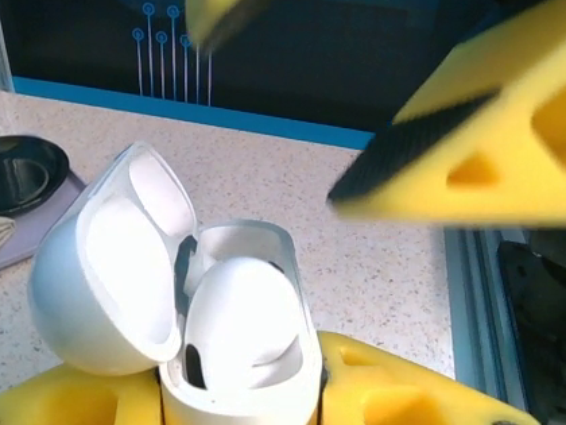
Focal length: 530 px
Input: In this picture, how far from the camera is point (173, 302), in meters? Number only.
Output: 0.072
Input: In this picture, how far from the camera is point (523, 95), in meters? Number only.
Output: 0.064
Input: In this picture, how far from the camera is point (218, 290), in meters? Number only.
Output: 0.073
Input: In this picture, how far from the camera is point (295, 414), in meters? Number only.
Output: 0.064
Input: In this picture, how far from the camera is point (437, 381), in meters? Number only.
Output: 0.074
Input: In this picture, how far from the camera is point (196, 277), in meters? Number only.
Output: 0.085
